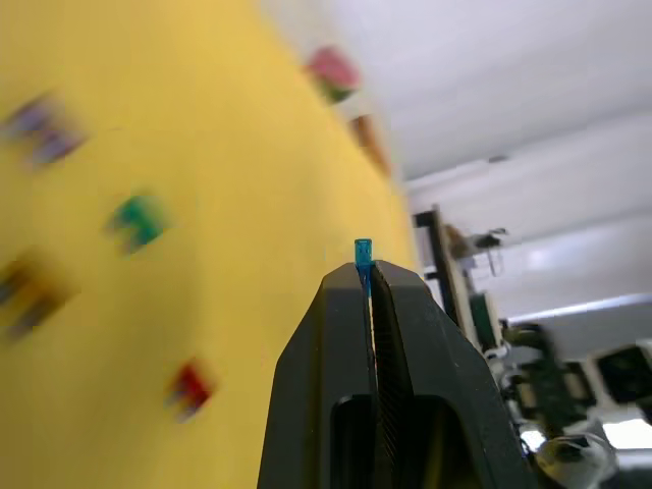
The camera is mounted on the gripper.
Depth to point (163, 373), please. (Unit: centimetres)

14.4

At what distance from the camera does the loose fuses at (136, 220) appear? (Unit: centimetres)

15.1

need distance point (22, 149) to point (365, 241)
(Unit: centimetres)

10.6

